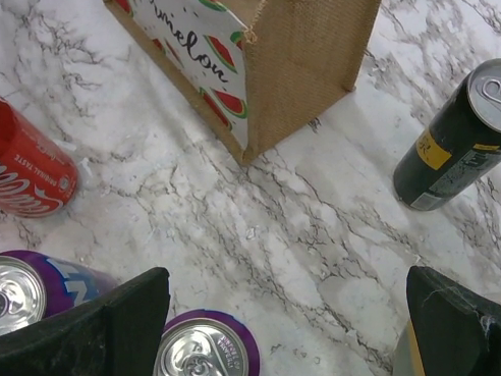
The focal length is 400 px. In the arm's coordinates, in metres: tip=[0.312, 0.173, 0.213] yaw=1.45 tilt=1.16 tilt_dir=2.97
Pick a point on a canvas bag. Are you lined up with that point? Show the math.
Canvas bag: at (260, 65)
Spot straight below the gripper: (267, 311)
Offset right in the picture ≈ -0.012 m
Offset up in the picture ≈ 0.145 m
Picture right, in the arm's axes = (cos(yaw), sin(yaw)) = (cos(1.45), sin(1.45)) = (0.121, 0.993)
Picture up, in the arm's axes = (-sin(yaw), cos(yaw)) = (-0.993, 0.121)
Move = offset right × picture right + offset up × picture up = -0.012 × (0.121, 0.993) + 0.145 × (-0.993, 0.121) = (-0.145, 0.006) m
Target = tip + move = (0.312, 0.173) + (-0.145, 0.006) = (0.167, 0.179) m
Length of the move = √((-0.145)² + 0.006²) = 0.145 m
Lined up (within 0.02 m)? 0.145 ≥ 0.02, so no
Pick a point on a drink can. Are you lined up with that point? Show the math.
Drink can: at (500, 106)
Spot straight below the gripper: (267, 311)
Offset right in the picture ≈ 0.133 m
Offset up in the picture ≈ 0.110 m
Picture right, in the arm's axes = (cos(yaw), sin(yaw)) = (cos(1.45), sin(1.45)) = (0.121, 0.993)
Picture up, in the arm's axes = (-sin(yaw), cos(yaw)) = (-0.993, 0.121)
Move = offset right × picture right + offset up × picture up = 0.133 × (0.121, 0.993) + 0.110 × (-0.993, 0.121) = (-0.093, 0.145) m
Target = tip + move = (0.312, 0.173) + (-0.093, 0.145) = (0.219, 0.318) m
Length of the move = √((-0.093)² + 0.145²) = 0.172 m
Lined up (within 0.02 m)? 0.172 ≥ 0.02, so no
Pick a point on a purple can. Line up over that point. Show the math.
Purple can: at (26, 286)
Spot straight below the gripper: (267, 311)
Offset right in the picture ≈ -0.135 m
Offset up in the picture ≈ 0.005 m
Picture right, in the arm's axes = (cos(yaw), sin(yaw)) = (cos(1.45), sin(1.45)) = (0.121, 0.993)
Picture up, in the arm's axes = (-sin(yaw), cos(yaw)) = (-0.993, 0.121)
Move = offset right × picture right + offset up × picture up = -0.135 × (0.121, 0.993) + 0.005 × (-0.993, 0.121) = (-0.021, -0.133) m
Target = tip + move = (0.312, 0.173) + (-0.021, -0.133) = (0.291, 0.040) m
Length of the move = √((-0.021)² + (-0.133)²) = 0.135 m
Lined up to begin with (within 0.02 m)? 0.135 ≥ 0.02, so no
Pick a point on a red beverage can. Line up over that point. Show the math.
Red beverage can: at (26, 176)
Spot straight below the gripper: (267, 311)
Offset right in the picture ≈ -0.170 m
Offset up in the picture ≈ 0.086 m
Picture right, in the arm's axes = (cos(yaw), sin(yaw)) = (cos(1.45), sin(1.45)) = (0.121, 0.993)
Picture up, in the arm's axes = (-sin(yaw), cos(yaw)) = (-0.993, 0.121)
Move = offset right × picture right + offset up × picture up = -0.170 × (0.121, 0.993) + 0.086 × (-0.993, 0.121) = (-0.106, -0.158) m
Target = tip + move = (0.312, 0.173) + (-0.106, -0.158) = (0.206, 0.015) m
Length of the move = √((-0.106)² + (-0.158)²) = 0.190 m
Lined up to begin with (within 0.02 m)? 0.190 ≥ 0.02, so no
